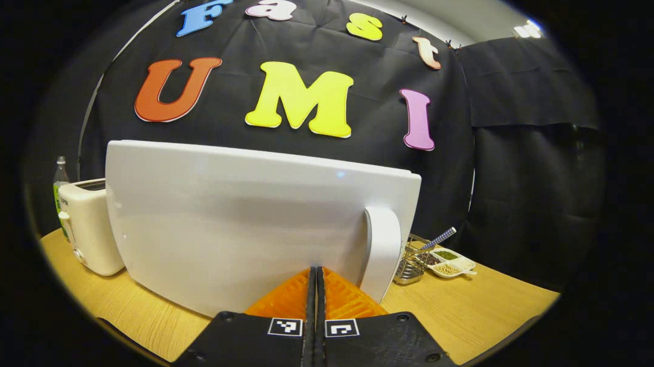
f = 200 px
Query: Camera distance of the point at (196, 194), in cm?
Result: The camera is 12.2 centimeters from the point at (196, 194).
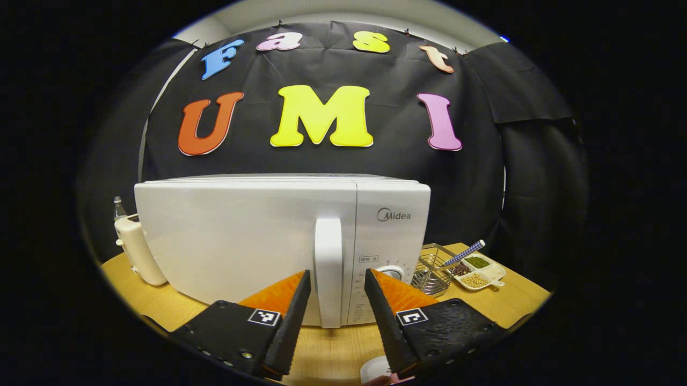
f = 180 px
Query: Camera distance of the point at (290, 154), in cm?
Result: The camera is 54.1 centimeters from the point at (290, 154).
